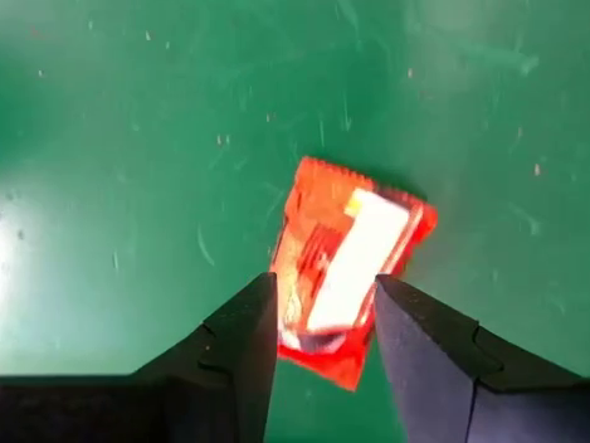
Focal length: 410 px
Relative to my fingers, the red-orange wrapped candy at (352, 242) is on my right.
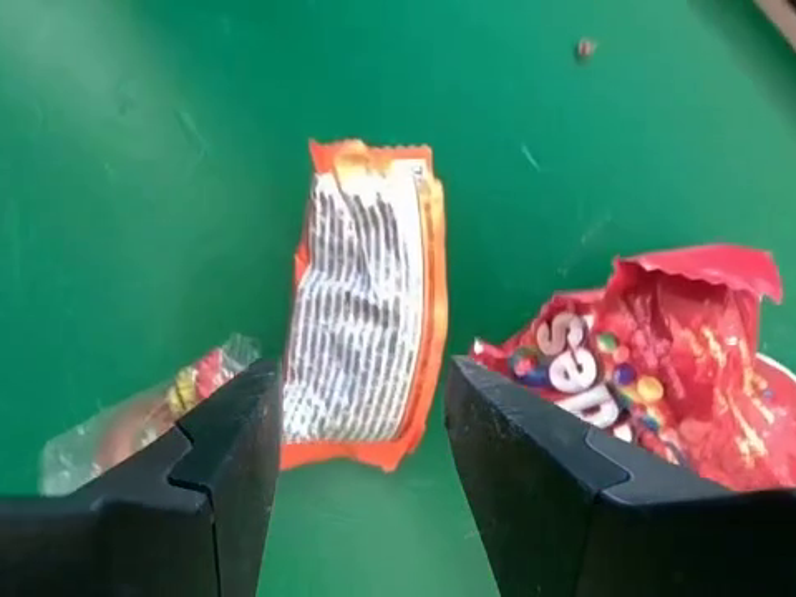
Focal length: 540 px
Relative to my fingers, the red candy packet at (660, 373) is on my right.
